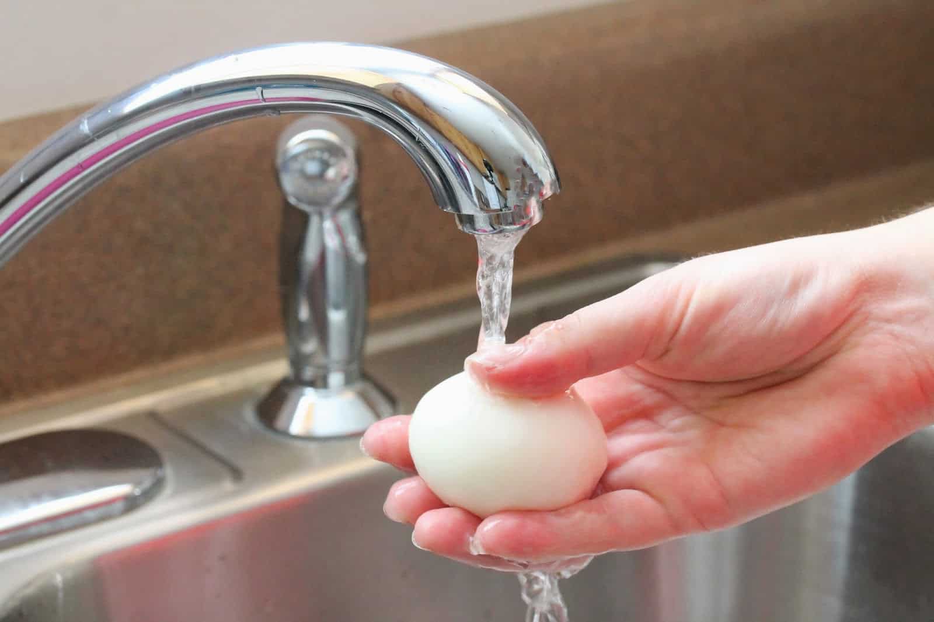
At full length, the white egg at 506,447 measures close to 2.2 inches.
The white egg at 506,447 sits 19.7 inches from the camera.
